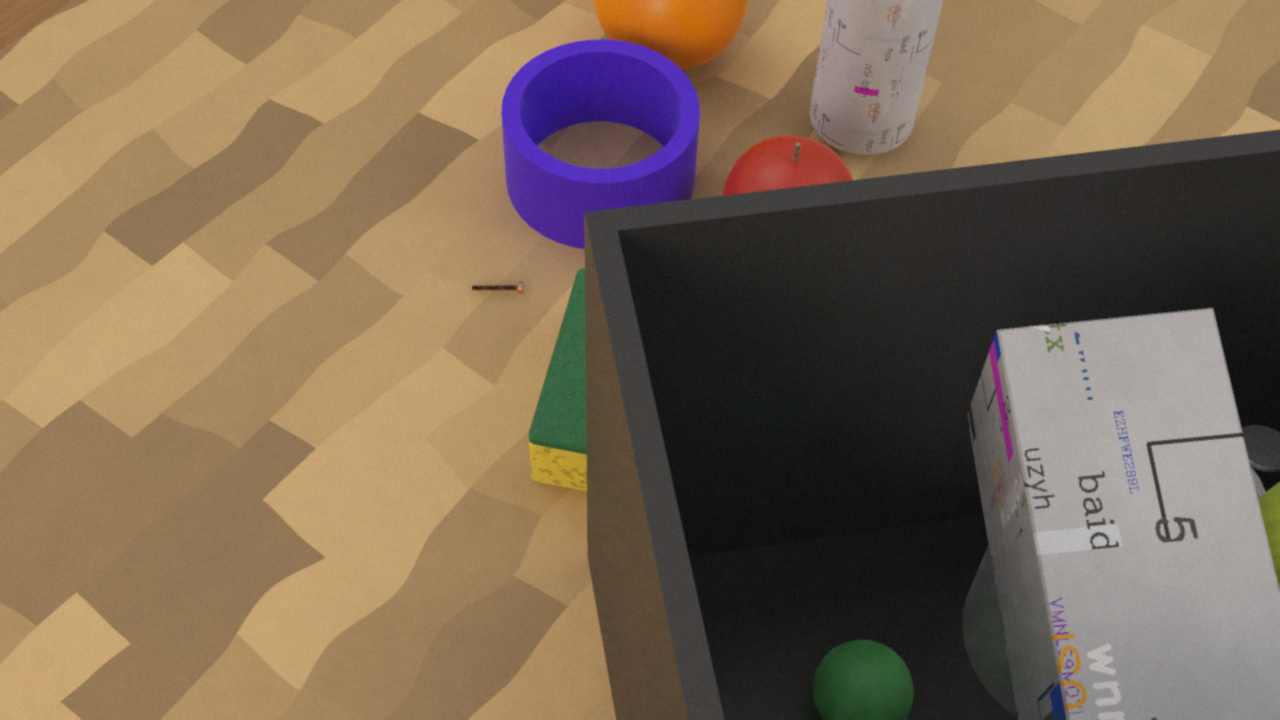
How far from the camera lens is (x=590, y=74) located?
77.0 centimetres

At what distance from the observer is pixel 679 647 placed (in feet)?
1.286

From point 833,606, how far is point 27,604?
0.327 m

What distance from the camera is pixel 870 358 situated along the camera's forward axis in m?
0.552

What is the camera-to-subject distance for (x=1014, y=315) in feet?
1.789

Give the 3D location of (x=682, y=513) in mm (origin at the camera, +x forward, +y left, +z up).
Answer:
(619, -17, -61)

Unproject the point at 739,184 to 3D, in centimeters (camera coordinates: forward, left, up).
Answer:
(71.2, -4.5, 8.0)

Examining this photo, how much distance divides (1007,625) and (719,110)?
0.370 meters

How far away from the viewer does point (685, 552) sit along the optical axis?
0.407m

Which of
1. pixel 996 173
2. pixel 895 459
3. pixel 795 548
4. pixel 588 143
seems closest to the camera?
pixel 996 173

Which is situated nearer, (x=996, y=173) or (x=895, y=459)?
(x=996, y=173)

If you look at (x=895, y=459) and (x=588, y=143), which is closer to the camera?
(x=895, y=459)

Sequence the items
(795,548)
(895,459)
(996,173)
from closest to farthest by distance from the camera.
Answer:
(996,173), (895,459), (795,548)

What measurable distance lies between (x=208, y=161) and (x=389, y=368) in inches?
6.28

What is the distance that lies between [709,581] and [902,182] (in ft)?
0.734

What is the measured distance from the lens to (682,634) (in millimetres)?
394

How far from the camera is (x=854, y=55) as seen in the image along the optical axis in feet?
2.404

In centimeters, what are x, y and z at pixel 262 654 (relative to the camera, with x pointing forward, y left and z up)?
(62.5, 15.1, -11.8)

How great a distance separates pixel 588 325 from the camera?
1.671 feet

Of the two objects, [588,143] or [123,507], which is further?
[588,143]

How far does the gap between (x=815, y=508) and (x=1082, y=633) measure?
200mm

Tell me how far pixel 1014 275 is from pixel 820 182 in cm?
19.1

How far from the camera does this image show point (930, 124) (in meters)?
0.802
